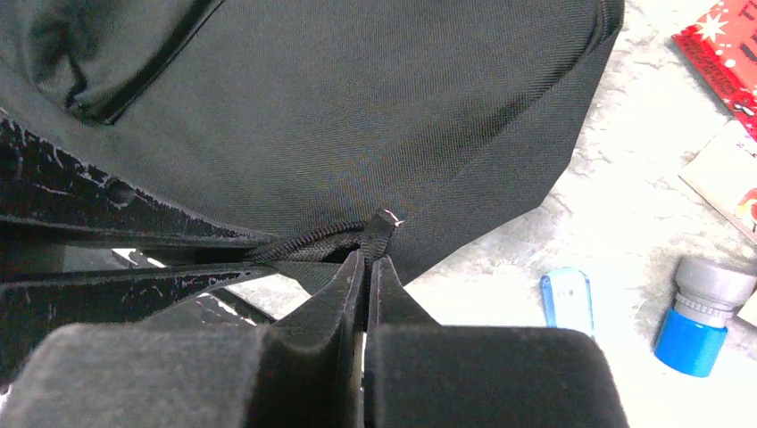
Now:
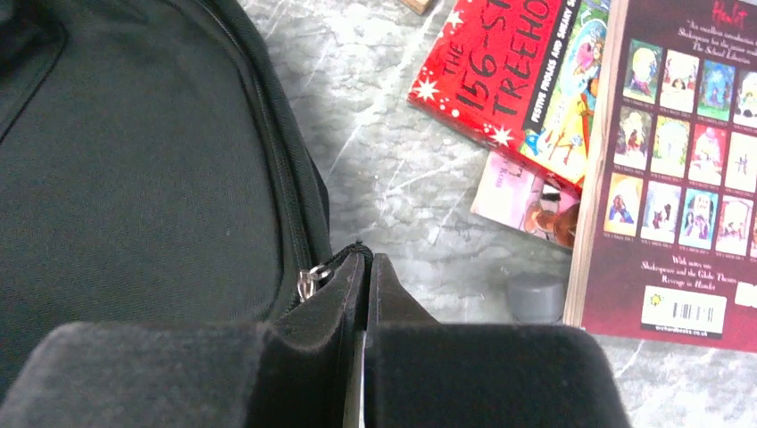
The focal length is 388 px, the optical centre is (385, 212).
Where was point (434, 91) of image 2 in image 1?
[719, 32]
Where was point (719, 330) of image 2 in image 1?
out of view
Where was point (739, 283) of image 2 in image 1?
out of view
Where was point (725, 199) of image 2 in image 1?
out of view
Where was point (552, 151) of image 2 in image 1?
out of view
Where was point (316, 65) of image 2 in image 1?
out of view
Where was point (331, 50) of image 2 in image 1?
out of view
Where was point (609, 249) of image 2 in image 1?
out of view
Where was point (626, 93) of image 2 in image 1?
out of view
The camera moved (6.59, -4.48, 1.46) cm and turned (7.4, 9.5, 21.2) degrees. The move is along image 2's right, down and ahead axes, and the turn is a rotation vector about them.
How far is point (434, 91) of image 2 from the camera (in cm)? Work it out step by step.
Same point in image 1: (719, 32)
Lens distortion: small
Corrected for the turn = (719, 32) rotated by (-7.4, -9.5, -21.2) degrees = (543, 24)
Shift in x = 543 − 434 = 109 px
Pixels from centre = 543 − 385 = 158 px
Depth = (focal length × move right − pixels from centre × move ahead) ÷ shift = (388 × 6.59 − 158 × 1.46) ÷ 109 = (2556.92 − 230.68) ÷ 109 = 2326.24 ÷ 109 = 21.3 cm
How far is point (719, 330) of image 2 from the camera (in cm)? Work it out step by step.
Same point in image 1: out of view, so can't triangulate
Estimated depth ≈ 21.5 cm
